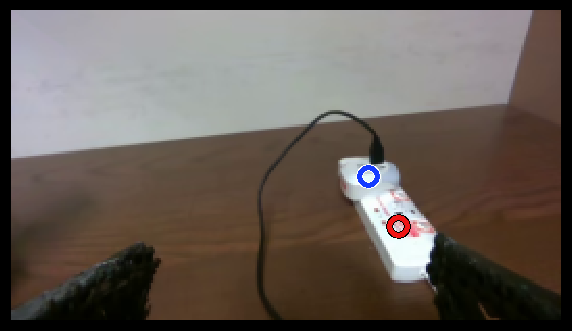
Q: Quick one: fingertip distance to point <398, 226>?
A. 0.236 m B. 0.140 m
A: A
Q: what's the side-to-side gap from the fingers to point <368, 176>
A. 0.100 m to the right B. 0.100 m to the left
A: A
